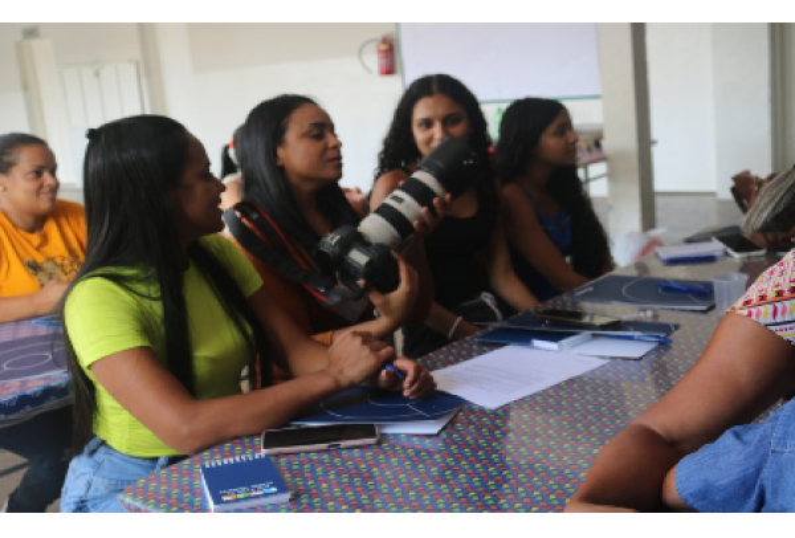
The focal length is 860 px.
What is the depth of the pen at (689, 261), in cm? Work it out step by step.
Edge pixels: (662, 262), (717, 258)
Physical span across the view ≈ 15.8 cm
Span in pixels = √((717 − 662)² + (262 − 258)²) = 55 px
Distance = focal length × physical span / span in pixels = 860 × 15.8 / 55 = 247.1 cm
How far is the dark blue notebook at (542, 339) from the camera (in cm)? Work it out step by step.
Edge pixels: (479, 335), (586, 342)
Physical span across the view ≈ 21.4 cm
Span in pixels = √((586 − 479)² + (342 − 335)²) = 107 px
Distance = focal length × physical span / span in pixels = 860 × 21.4 / 107 = 172.0 cm
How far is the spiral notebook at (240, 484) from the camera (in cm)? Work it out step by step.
Edge pixels: (202, 489), (283, 476)
Physical span across the view ≈ 10.8 cm
Span in pixels = √((283 − 202)² + (489 − 476)²) = 82 px
Distance = focal length × physical span / span in pixels = 860 × 10.8 / 82 = 113.3 cm
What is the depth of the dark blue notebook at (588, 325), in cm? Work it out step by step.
Edge pixels: (509, 318), (675, 330)
Physical span across the view ≈ 33.8 cm
Span in pixels = √((675 − 509)² + (330 − 318)²) = 166 px
Distance = focal length × physical span / span in pixels = 860 × 33.8 / 166 = 175.1 cm
